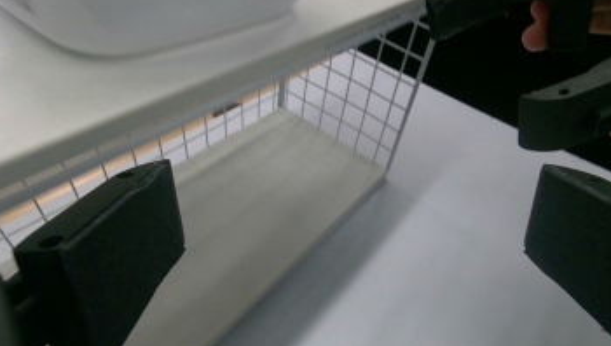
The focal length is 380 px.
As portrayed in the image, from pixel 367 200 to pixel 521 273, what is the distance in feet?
0.521

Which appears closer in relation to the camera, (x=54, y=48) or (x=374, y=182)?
(x=54, y=48)

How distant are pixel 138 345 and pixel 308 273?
13.3cm

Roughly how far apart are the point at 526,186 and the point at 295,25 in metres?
0.367

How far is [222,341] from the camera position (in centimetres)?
26.8

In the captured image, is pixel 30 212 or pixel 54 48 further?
pixel 30 212

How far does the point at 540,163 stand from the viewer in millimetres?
461

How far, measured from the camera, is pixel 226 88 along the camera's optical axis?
149mm

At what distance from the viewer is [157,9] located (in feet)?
0.452

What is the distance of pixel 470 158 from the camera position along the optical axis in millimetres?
452

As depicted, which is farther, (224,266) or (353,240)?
(353,240)

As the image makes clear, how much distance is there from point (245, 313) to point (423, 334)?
0.138m

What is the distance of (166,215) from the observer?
0.270 feet

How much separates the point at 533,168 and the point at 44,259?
509 millimetres

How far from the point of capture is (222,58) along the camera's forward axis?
0.152m

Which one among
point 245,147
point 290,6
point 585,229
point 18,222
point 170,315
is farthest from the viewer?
point 245,147

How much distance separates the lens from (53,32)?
133 mm

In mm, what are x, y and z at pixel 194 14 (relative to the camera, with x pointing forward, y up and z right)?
(150, 60, -42)

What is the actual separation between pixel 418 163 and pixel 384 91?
0.149 meters

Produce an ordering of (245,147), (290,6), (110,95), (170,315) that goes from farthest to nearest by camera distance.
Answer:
(245,147)
(170,315)
(290,6)
(110,95)

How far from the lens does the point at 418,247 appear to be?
0.346 m

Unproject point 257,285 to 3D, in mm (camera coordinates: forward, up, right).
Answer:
(286, -85, -36)

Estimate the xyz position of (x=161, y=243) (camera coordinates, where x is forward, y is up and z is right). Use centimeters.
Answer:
(8.0, -1.5, -3.0)
